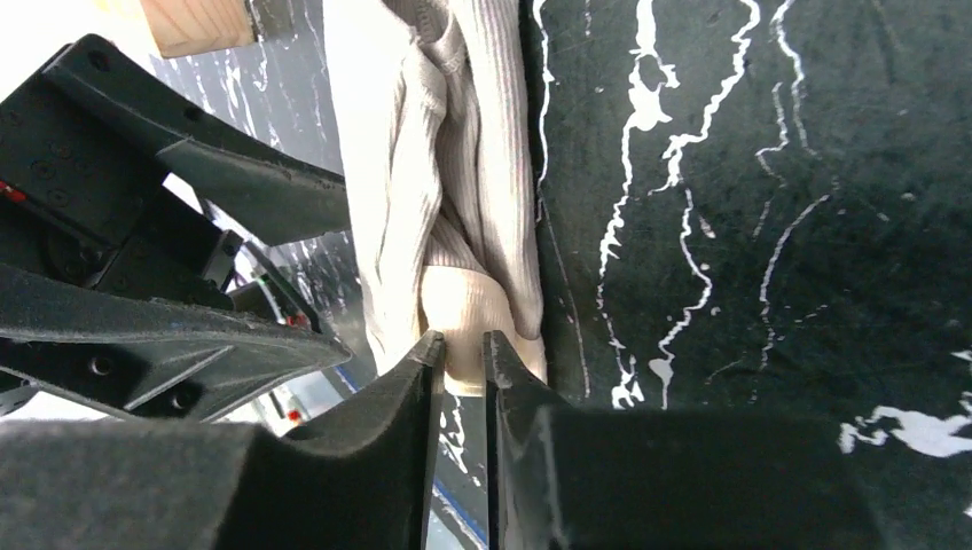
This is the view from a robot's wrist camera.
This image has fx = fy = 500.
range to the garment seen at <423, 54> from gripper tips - 7.9 centimetres.
